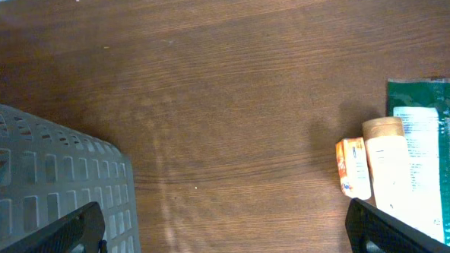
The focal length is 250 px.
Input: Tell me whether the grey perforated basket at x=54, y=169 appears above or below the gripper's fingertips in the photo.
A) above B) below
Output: A) above
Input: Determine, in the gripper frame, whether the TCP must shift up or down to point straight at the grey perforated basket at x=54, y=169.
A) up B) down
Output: B) down
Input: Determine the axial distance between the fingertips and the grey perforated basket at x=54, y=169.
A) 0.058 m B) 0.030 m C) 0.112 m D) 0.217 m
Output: C) 0.112 m
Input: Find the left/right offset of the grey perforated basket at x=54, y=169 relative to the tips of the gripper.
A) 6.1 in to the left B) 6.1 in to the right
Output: A) 6.1 in to the left
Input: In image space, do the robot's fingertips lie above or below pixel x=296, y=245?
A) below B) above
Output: B) above
